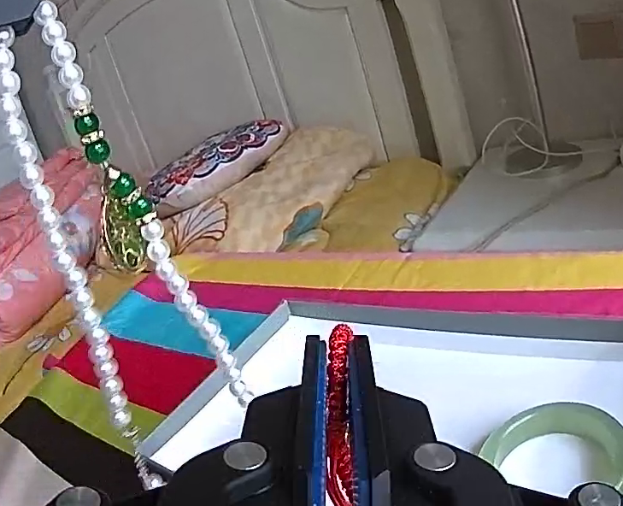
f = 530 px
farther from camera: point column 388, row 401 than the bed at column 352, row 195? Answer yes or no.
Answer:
No
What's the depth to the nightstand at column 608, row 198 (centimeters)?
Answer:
71.4 centimeters
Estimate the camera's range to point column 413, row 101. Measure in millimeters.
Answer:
1099 millimeters
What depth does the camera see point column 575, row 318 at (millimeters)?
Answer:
279 millimeters
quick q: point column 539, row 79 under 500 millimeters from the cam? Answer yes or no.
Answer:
No
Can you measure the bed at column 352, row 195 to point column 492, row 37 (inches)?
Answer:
17.2 inches
